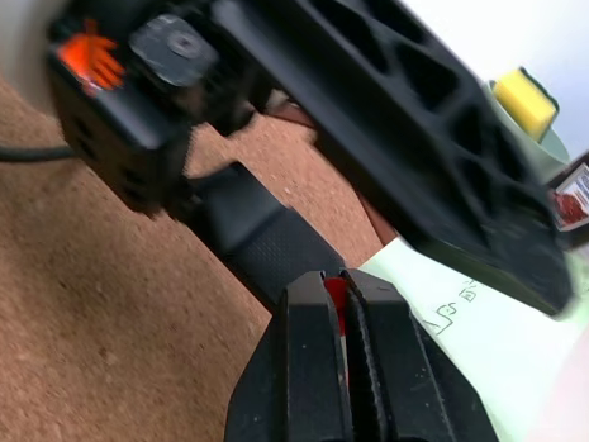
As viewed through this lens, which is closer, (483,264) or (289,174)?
(483,264)

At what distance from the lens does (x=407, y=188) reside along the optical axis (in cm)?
8.2

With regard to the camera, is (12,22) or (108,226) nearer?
(12,22)

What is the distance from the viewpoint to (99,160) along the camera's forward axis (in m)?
0.113

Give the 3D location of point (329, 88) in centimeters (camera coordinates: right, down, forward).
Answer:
(0.6, -2.3, 8.7)

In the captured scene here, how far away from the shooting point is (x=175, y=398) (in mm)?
172

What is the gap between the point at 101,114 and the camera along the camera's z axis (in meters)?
0.094

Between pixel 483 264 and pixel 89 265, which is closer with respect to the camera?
pixel 483 264

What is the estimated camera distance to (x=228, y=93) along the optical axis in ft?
0.354

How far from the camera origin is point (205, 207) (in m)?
0.153

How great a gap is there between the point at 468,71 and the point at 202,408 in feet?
0.472

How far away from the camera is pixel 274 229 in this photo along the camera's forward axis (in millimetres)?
159

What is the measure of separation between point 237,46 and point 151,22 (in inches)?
0.72

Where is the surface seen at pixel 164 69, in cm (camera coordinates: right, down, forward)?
(-2.4, -2.8, 9.2)

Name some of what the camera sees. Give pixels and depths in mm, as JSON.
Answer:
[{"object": "red pushpin", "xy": [332, 294], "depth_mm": 84}]

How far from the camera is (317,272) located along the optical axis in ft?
0.287

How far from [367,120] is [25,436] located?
130mm

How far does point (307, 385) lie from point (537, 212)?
4.9cm
